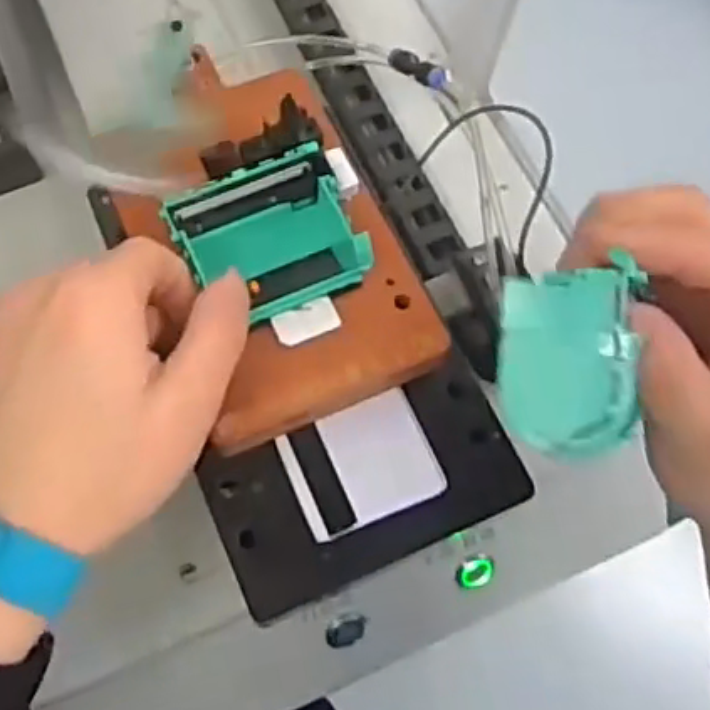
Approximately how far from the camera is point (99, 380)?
30.1 cm

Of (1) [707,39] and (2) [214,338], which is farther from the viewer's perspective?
(1) [707,39]

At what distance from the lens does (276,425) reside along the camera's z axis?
36.5 cm

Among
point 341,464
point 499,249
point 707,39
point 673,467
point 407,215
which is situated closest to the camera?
point 673,467

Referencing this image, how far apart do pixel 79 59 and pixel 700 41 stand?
1668mm

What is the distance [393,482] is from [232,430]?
0.215 feet

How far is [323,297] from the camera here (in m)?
0.374

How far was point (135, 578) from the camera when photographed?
412 mm

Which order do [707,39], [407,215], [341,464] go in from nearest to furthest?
[341,464]
[407,215]
[707,39]

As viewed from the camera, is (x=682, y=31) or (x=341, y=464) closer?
(x=341, y=464)

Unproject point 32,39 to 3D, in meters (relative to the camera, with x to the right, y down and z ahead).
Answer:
(-0.183, -0.179, 0.507)

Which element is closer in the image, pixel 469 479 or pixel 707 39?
pixel 469 479

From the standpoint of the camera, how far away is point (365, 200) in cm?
39.4

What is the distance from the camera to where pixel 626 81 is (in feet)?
6.583

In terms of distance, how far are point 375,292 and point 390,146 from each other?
0.468ft

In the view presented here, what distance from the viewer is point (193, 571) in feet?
1.406

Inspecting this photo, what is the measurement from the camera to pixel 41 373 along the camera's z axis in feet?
0.974

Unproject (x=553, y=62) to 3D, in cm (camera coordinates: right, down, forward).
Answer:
(43.5, -64.4, 206.1)

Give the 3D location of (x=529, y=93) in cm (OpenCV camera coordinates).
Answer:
(39.4, -59.4, 212.2)

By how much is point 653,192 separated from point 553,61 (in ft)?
6.176

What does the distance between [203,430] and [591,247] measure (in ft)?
0.460

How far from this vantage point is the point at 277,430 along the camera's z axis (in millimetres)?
366
